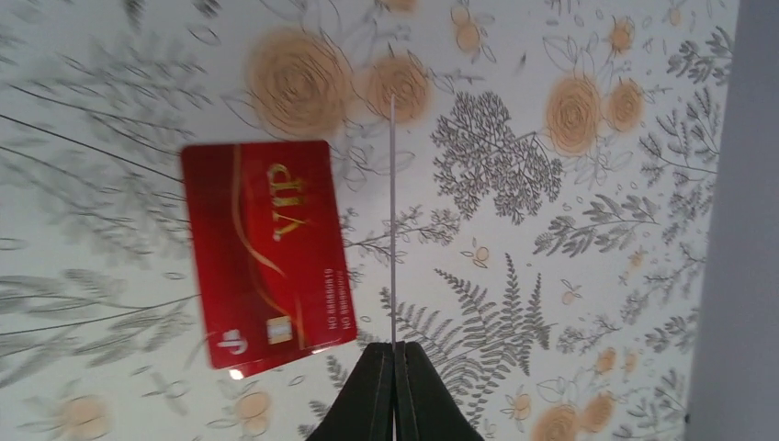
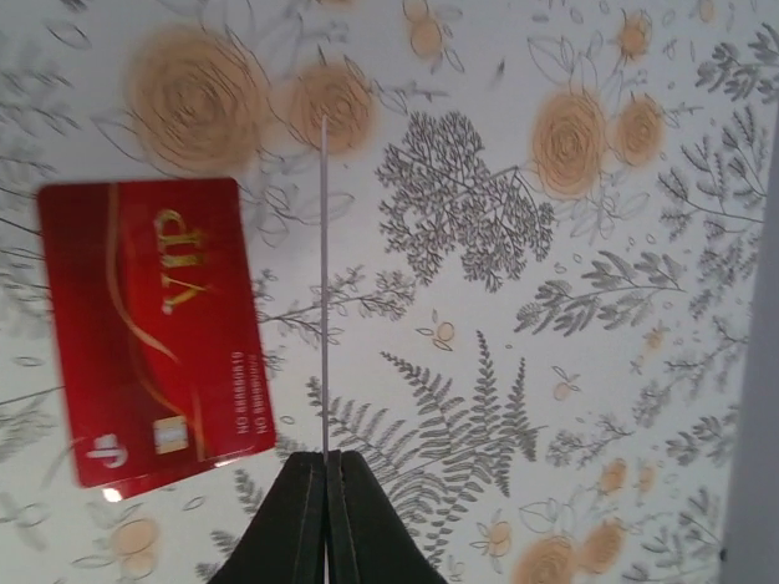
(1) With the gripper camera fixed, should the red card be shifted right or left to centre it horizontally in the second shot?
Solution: Right.
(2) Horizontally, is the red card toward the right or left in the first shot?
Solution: Left.
